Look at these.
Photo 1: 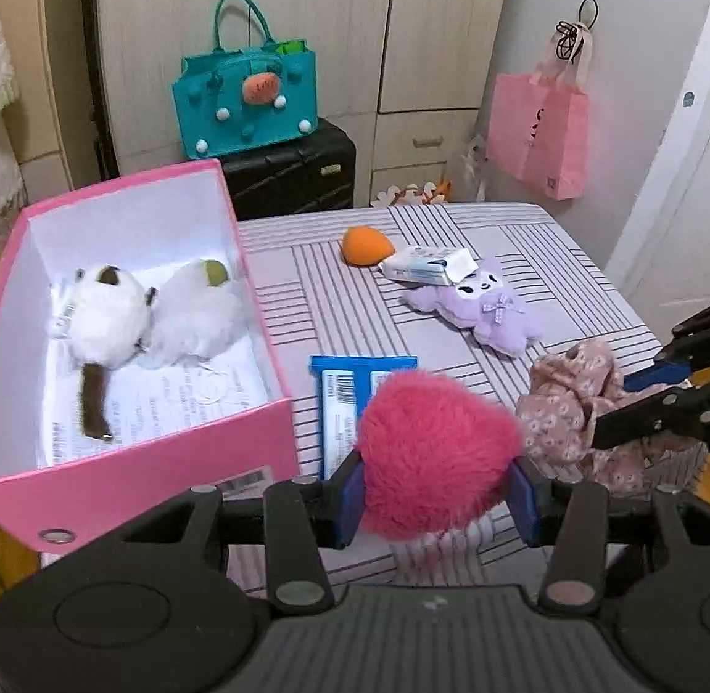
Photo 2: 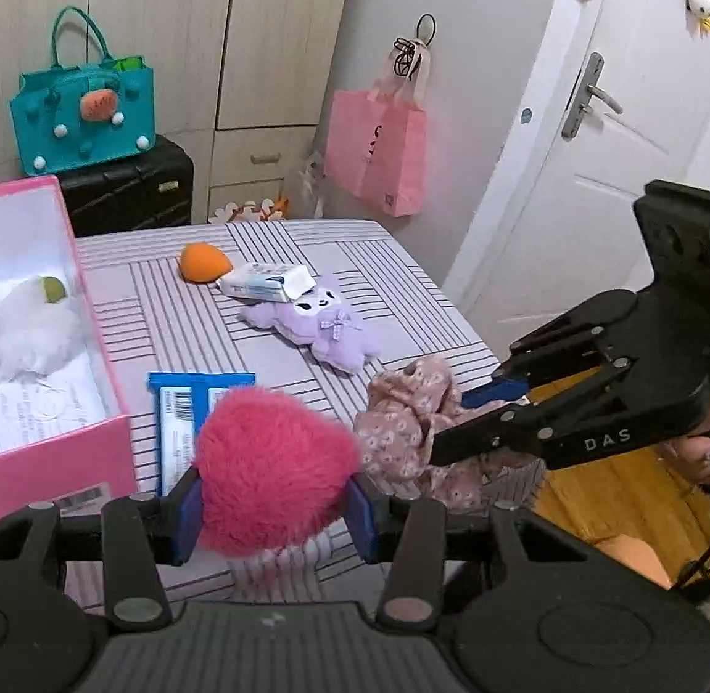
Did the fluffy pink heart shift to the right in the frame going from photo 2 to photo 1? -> Yes.
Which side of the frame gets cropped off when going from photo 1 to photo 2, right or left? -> Left.
